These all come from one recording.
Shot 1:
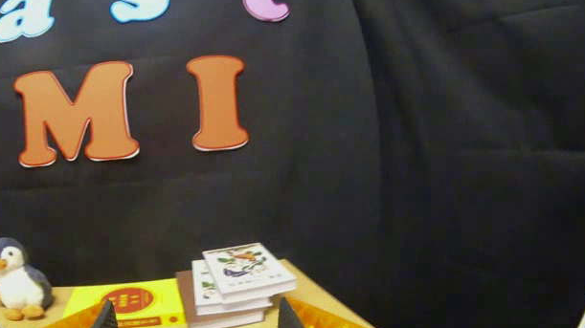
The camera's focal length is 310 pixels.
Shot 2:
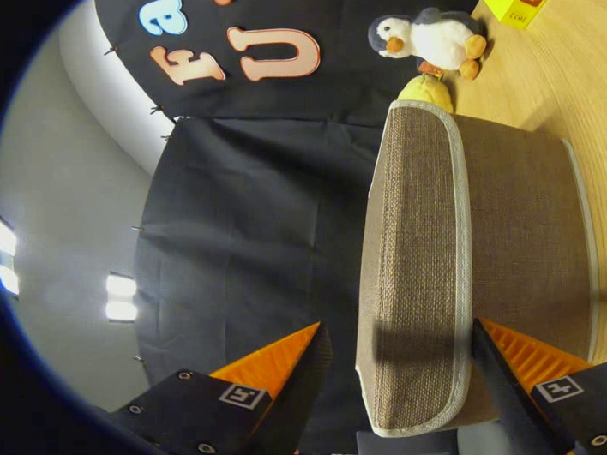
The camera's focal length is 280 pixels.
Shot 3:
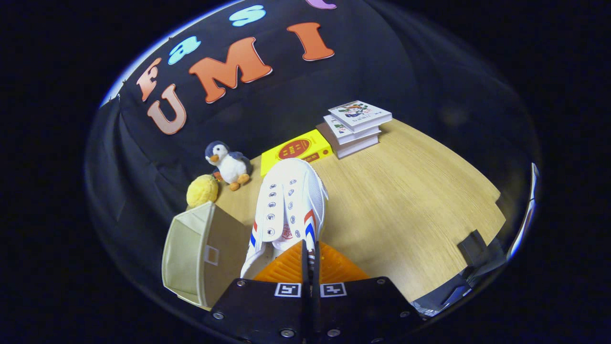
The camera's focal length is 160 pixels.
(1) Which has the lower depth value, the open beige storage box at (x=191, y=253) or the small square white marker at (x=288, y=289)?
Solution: small square white marker
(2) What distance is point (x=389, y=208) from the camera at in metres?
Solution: 0.296
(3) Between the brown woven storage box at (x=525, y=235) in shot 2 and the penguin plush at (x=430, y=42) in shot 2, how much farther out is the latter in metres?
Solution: 0.194
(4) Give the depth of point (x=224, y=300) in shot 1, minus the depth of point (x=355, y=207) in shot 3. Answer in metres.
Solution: 0.188
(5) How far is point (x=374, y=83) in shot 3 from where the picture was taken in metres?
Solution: 0.633
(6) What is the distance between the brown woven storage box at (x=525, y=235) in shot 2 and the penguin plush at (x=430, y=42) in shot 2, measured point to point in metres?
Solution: 0.411
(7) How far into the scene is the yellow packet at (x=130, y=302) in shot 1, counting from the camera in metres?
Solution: 0.521
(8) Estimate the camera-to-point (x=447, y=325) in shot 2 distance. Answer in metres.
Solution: 0.115
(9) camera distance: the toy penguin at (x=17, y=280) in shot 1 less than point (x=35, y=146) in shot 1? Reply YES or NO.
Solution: YES
